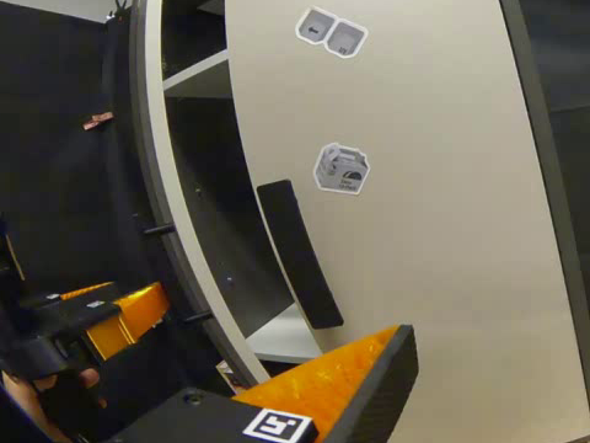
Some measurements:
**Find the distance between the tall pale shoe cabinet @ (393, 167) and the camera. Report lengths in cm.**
35.3 centimeters

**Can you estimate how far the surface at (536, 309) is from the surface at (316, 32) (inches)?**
15.1 inches

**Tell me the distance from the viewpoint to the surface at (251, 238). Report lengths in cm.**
71.9 centimeters

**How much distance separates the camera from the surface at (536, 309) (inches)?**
12.9 inches

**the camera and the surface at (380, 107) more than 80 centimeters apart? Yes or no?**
no

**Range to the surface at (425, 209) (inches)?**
13.8 inches

